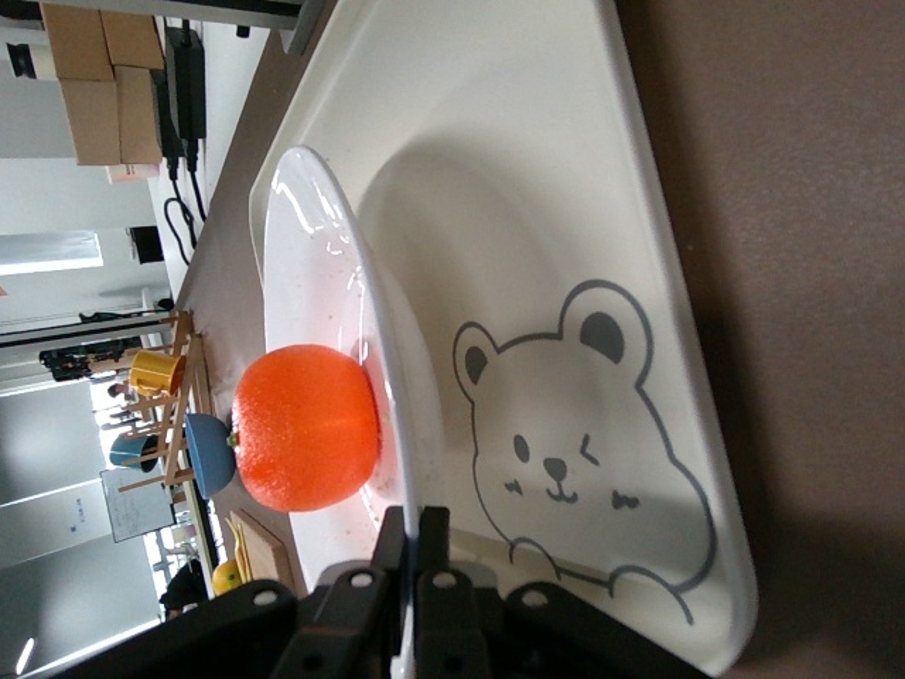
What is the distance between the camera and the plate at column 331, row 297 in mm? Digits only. 259
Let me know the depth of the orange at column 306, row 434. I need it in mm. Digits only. 210
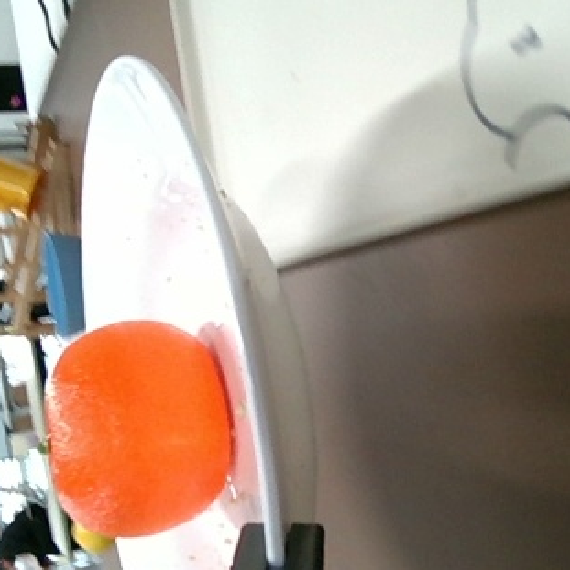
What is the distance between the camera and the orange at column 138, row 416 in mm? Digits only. 206
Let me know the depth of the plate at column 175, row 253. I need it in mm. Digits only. 254
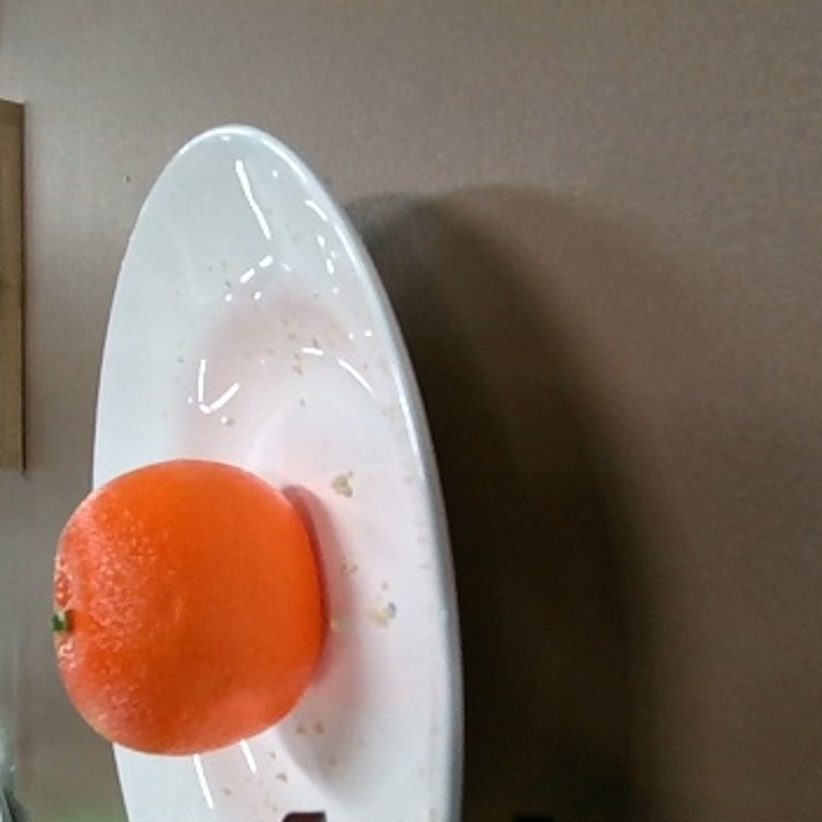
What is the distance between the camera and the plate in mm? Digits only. 247
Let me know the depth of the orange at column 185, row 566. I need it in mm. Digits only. 205
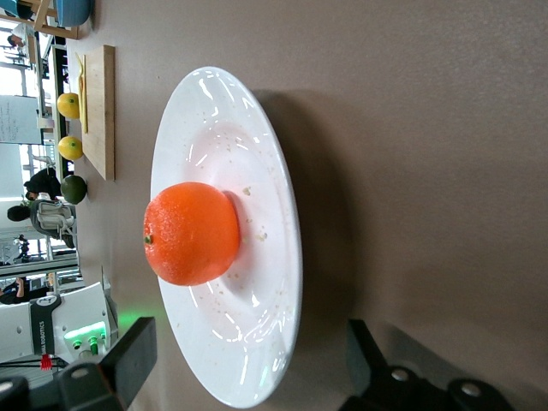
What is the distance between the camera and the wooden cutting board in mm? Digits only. 669
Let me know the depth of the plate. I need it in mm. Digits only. 248
